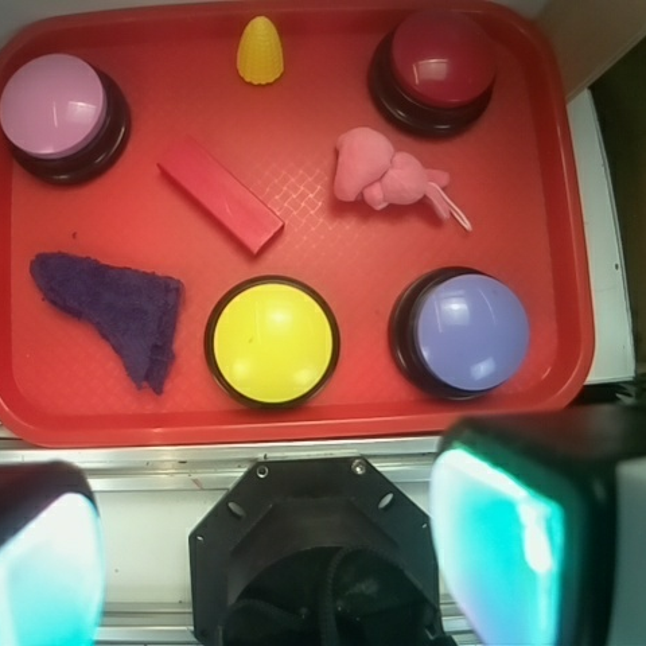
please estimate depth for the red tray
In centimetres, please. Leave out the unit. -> 30.1
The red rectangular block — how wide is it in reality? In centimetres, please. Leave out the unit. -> 2.9
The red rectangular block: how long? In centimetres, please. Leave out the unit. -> 9.5
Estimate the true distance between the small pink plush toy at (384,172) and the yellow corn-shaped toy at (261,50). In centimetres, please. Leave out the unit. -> 12.4
